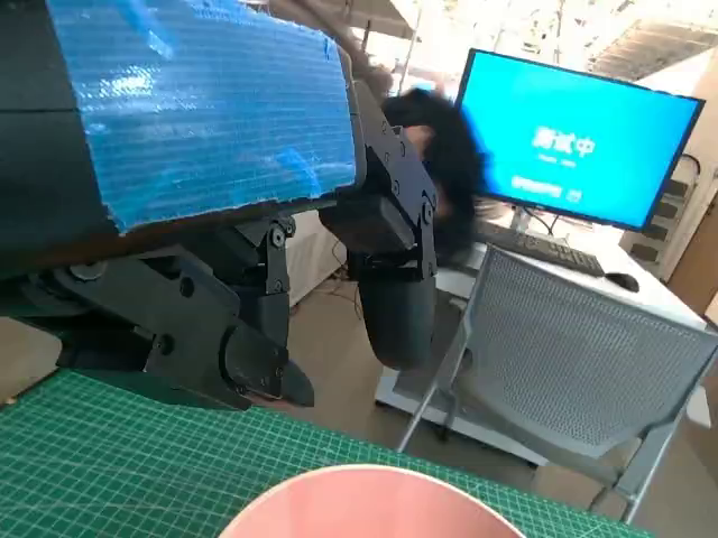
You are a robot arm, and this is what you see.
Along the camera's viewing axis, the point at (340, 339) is 1990 mm out.
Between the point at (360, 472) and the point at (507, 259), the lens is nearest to the point at (360, 472).
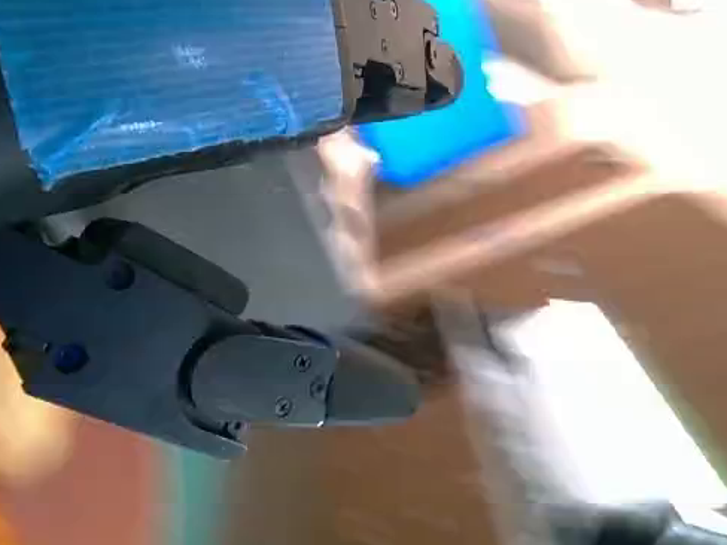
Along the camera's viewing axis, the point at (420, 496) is 2263 mm out.
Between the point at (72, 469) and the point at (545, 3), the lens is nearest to the point at (72, 469).
